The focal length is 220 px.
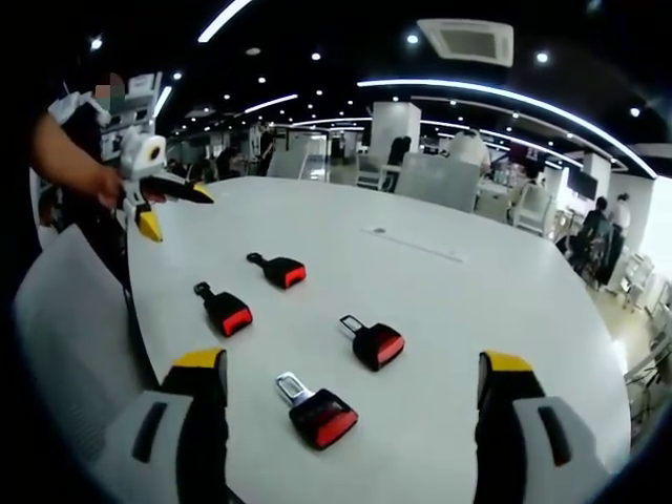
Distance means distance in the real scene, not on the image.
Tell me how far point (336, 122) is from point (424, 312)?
6.901 m

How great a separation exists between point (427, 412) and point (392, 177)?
11.315 ft

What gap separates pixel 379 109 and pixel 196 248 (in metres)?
5.745

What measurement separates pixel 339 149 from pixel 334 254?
6.252 m

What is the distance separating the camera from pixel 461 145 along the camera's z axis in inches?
83.94

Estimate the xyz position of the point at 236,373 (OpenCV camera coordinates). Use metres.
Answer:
(-0.122, 0.133, 0.203)

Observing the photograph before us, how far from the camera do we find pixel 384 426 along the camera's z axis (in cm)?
16.1

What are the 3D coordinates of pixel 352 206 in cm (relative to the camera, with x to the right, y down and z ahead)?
(3.1, -20.1, 86.9)

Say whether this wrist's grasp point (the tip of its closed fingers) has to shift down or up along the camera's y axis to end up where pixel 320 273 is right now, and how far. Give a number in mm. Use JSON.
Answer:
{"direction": "up", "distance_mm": 30}

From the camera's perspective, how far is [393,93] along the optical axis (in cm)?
443.5

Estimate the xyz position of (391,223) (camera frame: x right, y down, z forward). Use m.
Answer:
(0.151, -0.108, 0.701)

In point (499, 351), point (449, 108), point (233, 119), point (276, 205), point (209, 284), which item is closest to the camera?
point (499, 351)

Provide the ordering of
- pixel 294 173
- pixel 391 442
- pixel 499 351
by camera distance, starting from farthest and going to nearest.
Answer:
1. pixel 294 173
2. pixel 499 351
3. pixel 391 442

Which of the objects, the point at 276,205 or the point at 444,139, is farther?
the point at 444,139

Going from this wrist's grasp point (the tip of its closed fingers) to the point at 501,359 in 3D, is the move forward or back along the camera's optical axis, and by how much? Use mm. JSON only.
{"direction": "back", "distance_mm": 68}

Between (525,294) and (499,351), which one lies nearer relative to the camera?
(499,351)

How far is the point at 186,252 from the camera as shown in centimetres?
45.2

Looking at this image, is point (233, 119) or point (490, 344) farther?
point (233, 119)

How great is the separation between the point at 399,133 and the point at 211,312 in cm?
547.1

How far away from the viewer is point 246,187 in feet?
4.183

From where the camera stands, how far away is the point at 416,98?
14.416 feet

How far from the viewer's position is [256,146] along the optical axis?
18.022ft

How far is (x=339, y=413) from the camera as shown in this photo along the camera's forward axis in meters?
0.154

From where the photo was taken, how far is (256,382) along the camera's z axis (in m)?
0.197

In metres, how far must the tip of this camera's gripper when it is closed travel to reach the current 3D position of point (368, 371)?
0.122

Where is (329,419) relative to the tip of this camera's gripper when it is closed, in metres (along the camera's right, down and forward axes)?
(-0.017, 0.075, 0.022)

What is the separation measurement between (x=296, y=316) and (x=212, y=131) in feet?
23.261
